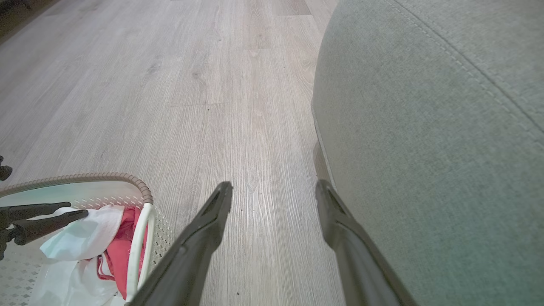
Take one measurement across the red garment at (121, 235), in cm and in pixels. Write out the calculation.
Physical size ~ 10.3 cm
Endpoints: (114, 280), (126, 207)
Size in the image = sqrt((126 - 114)**2 + (280 - 207)**2) = 74 px
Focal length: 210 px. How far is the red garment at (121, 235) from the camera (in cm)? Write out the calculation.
Distance from the camera = focal length * physical size / size in the image = 210 * 10.3 / 74 = 29.2 cm
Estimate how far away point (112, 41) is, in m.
0.927
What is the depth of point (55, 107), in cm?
66.1
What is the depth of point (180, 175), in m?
0.494
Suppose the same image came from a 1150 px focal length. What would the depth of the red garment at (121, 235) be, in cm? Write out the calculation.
Distance from the camera = focal length * physical size / size in the image = 1150 * 10.3 / 74 = 160.1 cm
